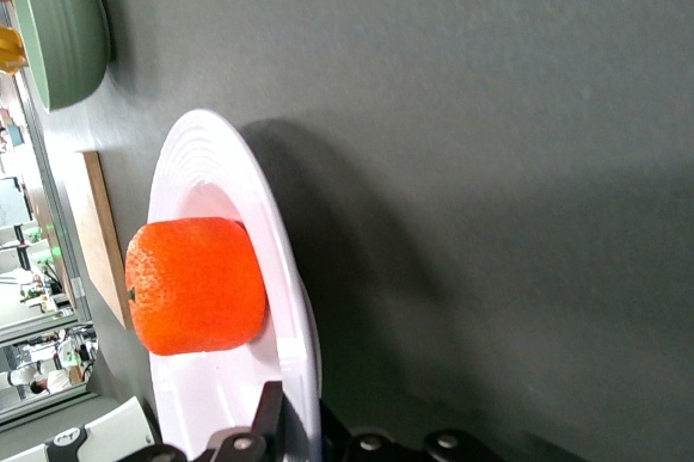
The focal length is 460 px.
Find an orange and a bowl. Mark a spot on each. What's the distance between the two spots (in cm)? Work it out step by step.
Orange: pixel (194, 275), depth ≈ 18.1 cm
Bowl: pixel (57, 5), depth ≈ 32.7 cm
Offset across the image ≈ 23.1 cm
Depth offset = 32.7 − 18.1 = 14.6 cm
Distance = √(offset across the image² + depth offset²) = √(23.1² + 14.6²) = 27.3 cm
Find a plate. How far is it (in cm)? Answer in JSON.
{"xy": [209, 176], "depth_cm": 18.8}
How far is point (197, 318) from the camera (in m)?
0.18
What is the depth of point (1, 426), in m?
1.09
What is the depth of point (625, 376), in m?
0.10
